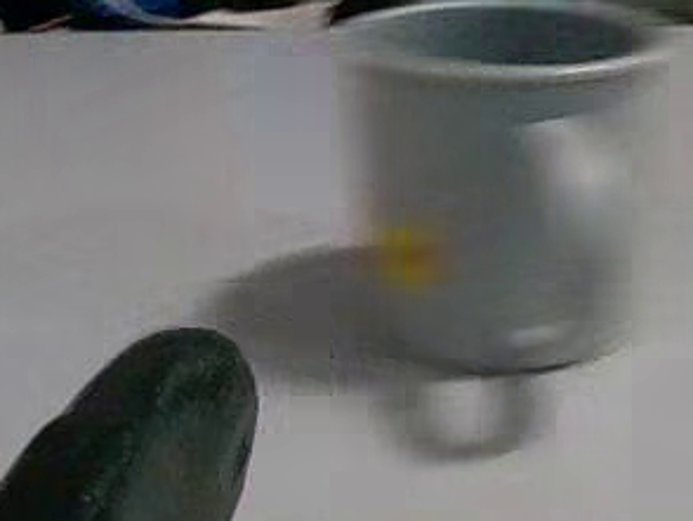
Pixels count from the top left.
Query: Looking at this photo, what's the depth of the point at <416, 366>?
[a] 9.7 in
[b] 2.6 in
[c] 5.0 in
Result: a
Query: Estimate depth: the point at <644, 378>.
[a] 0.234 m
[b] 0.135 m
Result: a
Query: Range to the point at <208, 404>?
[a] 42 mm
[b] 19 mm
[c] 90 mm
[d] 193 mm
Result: c
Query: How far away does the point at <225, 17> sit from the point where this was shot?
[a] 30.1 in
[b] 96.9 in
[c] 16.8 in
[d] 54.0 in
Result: a
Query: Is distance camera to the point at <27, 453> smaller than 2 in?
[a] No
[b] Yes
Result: a
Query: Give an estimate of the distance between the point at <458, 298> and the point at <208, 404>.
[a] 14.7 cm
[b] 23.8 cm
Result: a
